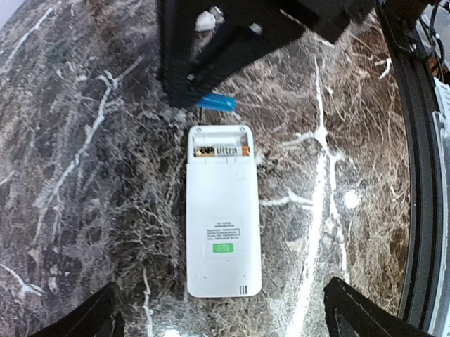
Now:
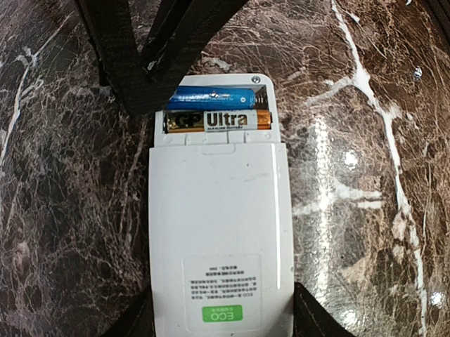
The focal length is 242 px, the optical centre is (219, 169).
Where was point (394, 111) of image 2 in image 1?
[339, 156]
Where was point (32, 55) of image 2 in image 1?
[113, 79]
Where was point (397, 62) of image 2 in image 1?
[352, 123]
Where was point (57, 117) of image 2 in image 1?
[133, 127]
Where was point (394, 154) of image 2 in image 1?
[332, 181]
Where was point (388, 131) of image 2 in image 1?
[331, 167]
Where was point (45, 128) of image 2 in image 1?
[124, 132]
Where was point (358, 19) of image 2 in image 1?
[332, 91]
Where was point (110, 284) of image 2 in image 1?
[153, 228]
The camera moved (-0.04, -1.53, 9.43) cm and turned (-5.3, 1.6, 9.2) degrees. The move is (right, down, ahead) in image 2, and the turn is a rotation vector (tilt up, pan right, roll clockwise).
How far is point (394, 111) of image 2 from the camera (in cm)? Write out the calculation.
Match in image 1: (339, 156)
Lens distortion: too large to triangulate
Depth ≈ 11.2 cm
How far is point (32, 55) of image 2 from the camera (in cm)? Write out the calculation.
Match in image 1: (113, 79)
Lens distortion: too large to triangulate
Depth ≈ 12.6 cm
